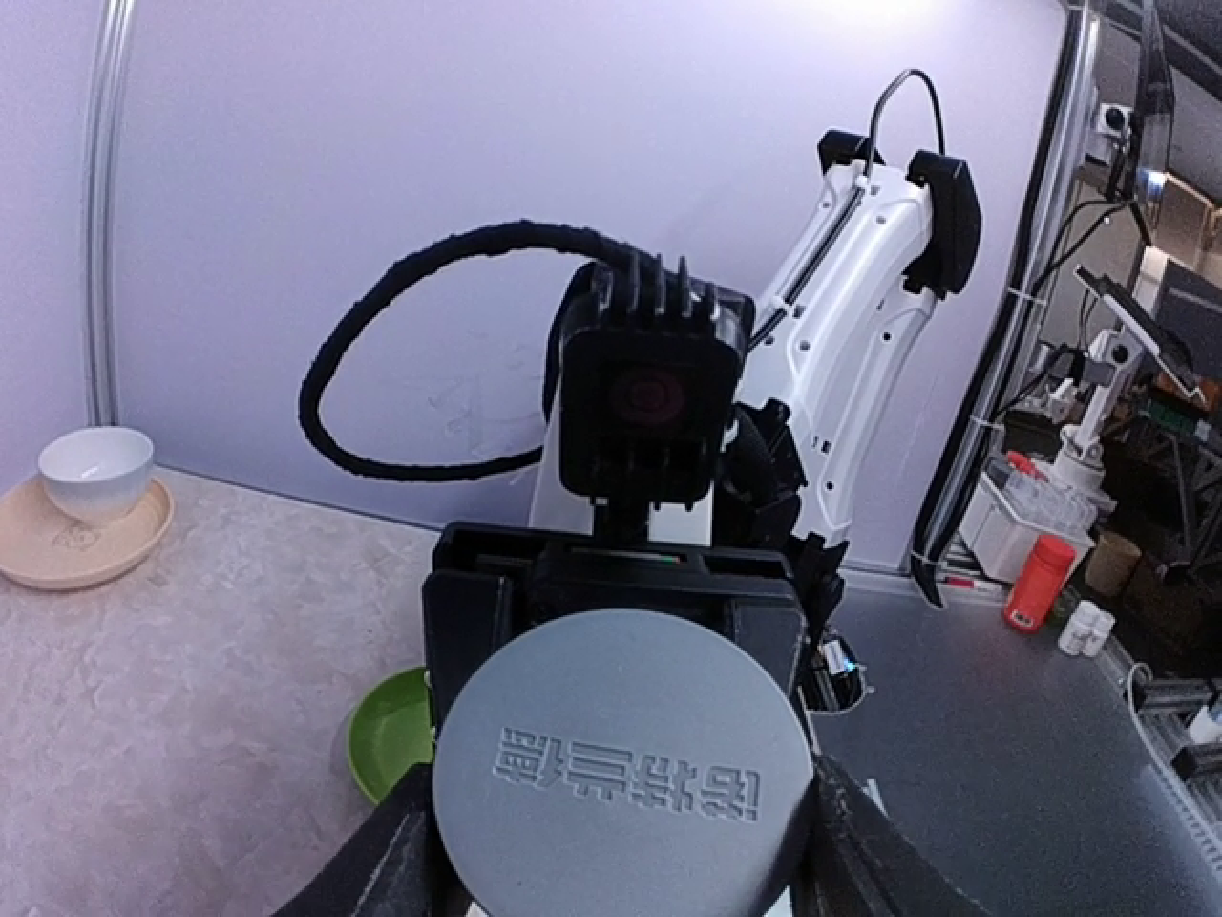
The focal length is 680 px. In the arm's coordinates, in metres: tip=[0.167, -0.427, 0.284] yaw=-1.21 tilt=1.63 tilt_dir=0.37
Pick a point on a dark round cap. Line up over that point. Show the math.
Dark round cap: pixel (621, 768)
Where the gripper would land: (621, 793)
Offset right in the image ~ -0.004 m
Offset up in the image ~ -0.010 m (measured parallel to the ground, though from here the point appears above the landing spot)
Image right, in the arm's axes = (cos(yaw), sin(yaw)) = (cos(-1.21), sin(-1.21)) = (0.353, -0.936)
Image up, in the arm's axes = (-sin(yaw), cos(yaw)) = (0.936, 0.353)
Move = offset right * image right + offset up * image up = -0.004 * (0.353, -0.936) + (-0.010) * (0.936, 0.353) = (-0.011, 0.000) m
Goal = tip + move = (0.167, -0.427) + (-0.011, 0.000) = (0.156, -0.427) m
Length of the move = sqrt((-0.011)**2 + 0.000**2) = 0.011 m
Lined up before moving (within 0.02 m)? 0.011 < 0.02, so yes
